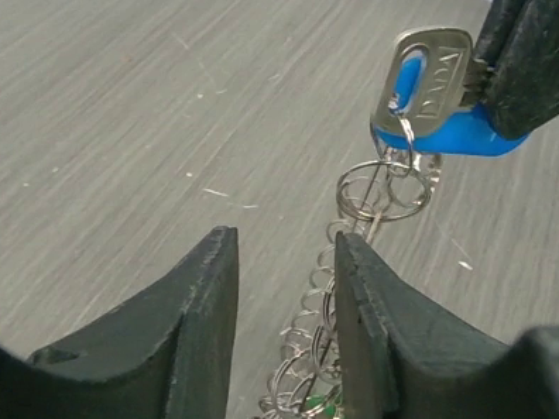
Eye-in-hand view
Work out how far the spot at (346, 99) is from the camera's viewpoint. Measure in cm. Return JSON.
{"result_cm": 49.4}

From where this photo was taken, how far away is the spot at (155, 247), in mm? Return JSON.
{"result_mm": 384}

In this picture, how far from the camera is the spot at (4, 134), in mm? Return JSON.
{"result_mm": 440}

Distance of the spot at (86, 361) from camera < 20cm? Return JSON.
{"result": true}

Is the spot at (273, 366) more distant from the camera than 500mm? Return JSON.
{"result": false}

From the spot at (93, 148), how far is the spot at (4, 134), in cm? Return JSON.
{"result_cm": 6.6}

